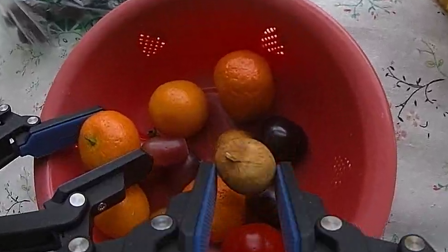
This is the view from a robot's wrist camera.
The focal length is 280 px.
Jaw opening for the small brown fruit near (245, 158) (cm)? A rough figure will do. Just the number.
3
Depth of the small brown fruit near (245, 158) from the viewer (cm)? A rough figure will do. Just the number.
11
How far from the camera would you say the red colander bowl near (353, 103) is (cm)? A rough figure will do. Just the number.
12
